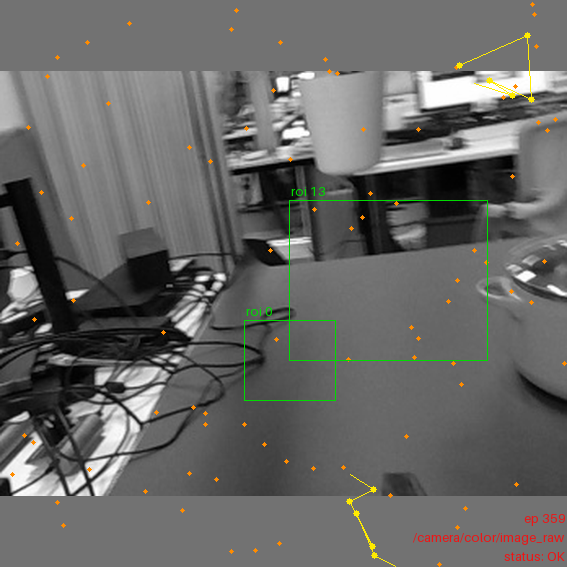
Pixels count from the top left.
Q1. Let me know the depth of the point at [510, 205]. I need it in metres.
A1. 2.14 m

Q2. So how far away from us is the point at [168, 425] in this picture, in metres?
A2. 0.82 m

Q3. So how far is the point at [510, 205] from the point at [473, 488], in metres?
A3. 1.68 m

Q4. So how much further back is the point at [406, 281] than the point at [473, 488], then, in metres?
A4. 0.55 m

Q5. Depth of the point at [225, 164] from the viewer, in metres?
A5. 1.33 m

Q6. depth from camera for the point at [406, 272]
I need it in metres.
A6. 1.22 m

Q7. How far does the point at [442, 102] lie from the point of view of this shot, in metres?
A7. 2.68 m

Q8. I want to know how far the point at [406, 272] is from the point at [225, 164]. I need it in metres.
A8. 0.44 m

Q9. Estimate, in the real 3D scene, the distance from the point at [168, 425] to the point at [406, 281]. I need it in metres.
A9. 0.55 m

